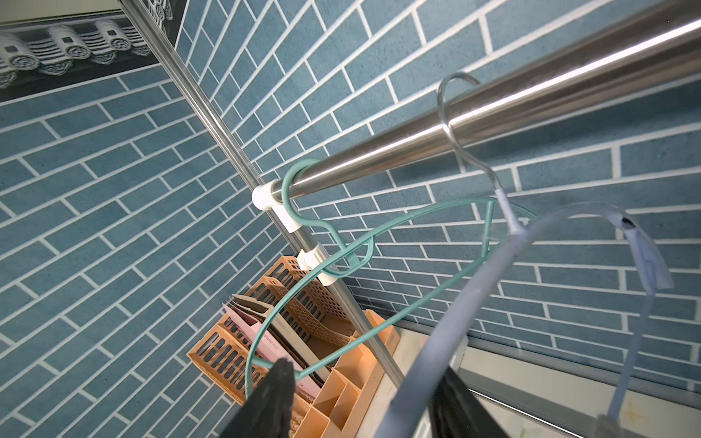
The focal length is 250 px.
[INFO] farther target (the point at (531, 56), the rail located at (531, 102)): The point at (531, 56)
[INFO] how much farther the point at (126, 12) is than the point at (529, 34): 291 millimeters
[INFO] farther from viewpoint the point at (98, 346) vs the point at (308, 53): The point at (98, 346)
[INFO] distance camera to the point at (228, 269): 667 millimeters
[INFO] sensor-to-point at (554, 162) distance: 292 millimeters
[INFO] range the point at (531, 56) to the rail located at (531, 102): 215 millimeters
